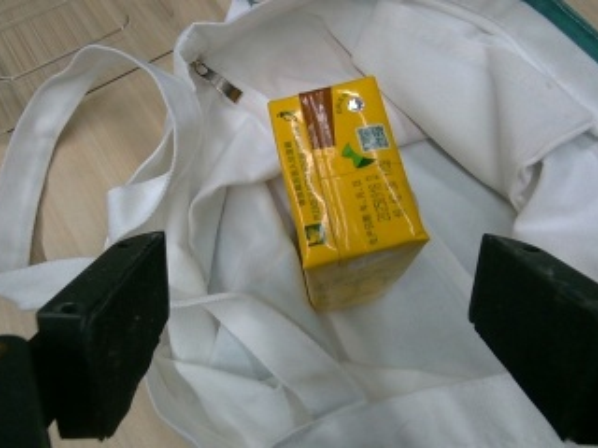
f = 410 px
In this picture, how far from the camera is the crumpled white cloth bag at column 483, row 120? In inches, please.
Approximately 9.1 in
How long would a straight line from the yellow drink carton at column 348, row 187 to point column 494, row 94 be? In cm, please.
Approximately 14.7 cm
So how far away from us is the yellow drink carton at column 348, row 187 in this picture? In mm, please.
Approximately 133 mm
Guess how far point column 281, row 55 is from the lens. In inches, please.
Approximately 10.4 in
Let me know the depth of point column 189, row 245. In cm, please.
Approximately 21.1 cm
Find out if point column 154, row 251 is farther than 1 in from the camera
Yep
